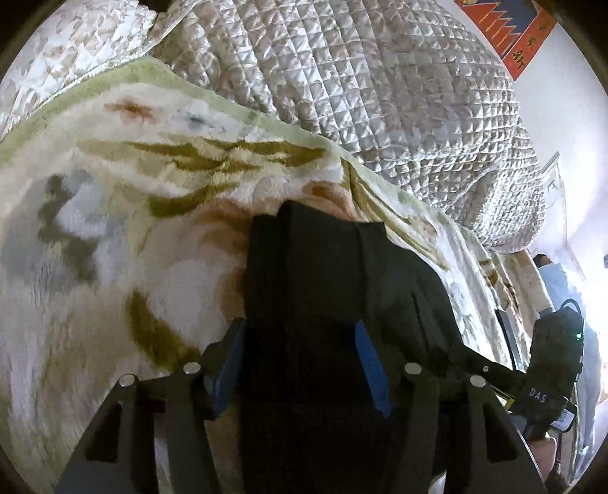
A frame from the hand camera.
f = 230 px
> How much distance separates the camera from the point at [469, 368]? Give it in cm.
I'd estimate 14.1 centimetres.
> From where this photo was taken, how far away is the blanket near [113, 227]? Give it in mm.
Somewhere near 103 millimetres.
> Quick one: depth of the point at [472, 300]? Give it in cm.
It's roughly 34.9 centimetres from the lens.
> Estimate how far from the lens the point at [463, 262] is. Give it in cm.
41.2 centimetres from the camera.
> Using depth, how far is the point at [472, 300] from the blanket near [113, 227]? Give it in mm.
About 505 millimetres.
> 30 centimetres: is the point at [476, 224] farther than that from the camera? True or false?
true
